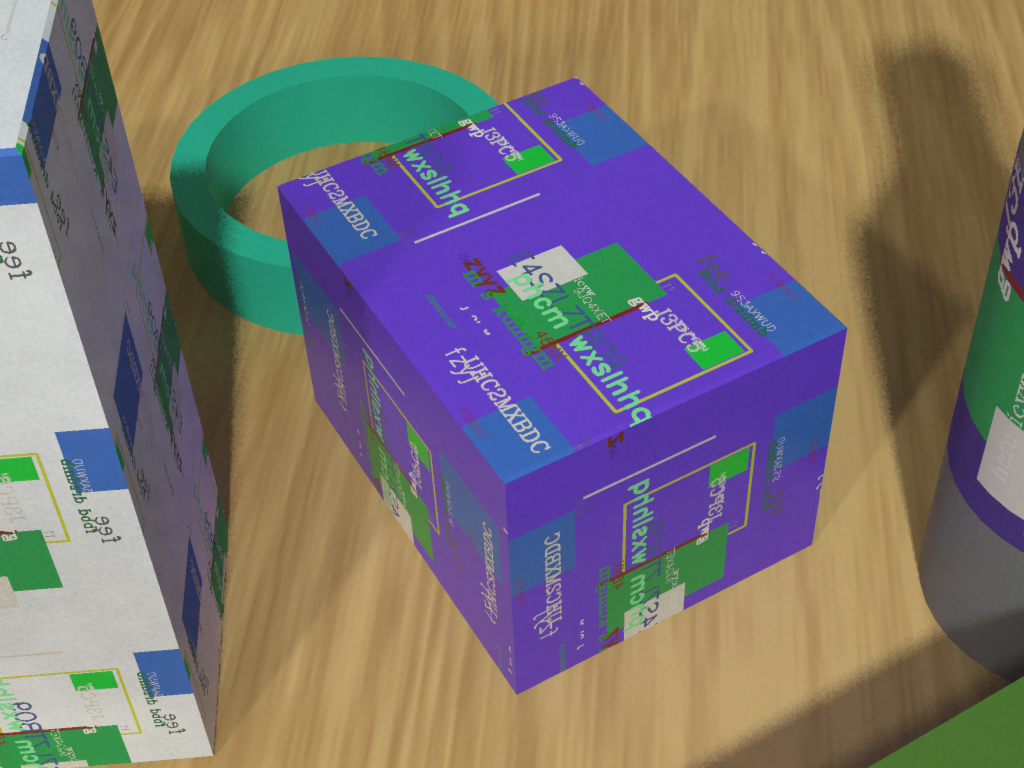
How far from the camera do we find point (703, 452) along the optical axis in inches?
12.28

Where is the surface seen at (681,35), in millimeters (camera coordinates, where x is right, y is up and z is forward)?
(55, 113, 509)

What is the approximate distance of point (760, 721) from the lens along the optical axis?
1.077 ft

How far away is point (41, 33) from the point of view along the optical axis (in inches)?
9.25

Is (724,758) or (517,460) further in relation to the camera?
(724,758)

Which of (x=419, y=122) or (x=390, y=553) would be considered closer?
(x=390, y=553)

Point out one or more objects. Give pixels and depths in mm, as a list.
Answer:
- box [562,372]: 303 mm

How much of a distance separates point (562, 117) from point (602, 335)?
7.3 centimetres

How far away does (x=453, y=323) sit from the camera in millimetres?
314

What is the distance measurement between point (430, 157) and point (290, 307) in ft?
0.25

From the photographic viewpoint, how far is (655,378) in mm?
301

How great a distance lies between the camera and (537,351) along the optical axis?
0.31 m

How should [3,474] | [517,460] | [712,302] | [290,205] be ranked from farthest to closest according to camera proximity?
1. [290,205]
2. [712,302]
3. [517,460]
4. [3,474]

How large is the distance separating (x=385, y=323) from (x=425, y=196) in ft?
0.13

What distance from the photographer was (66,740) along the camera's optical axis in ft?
1.04

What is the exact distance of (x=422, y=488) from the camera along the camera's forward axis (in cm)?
33.7

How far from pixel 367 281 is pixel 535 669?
8.9 centimetres

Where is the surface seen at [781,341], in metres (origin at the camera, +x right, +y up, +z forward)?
(0.053, 0.008, 0.307)
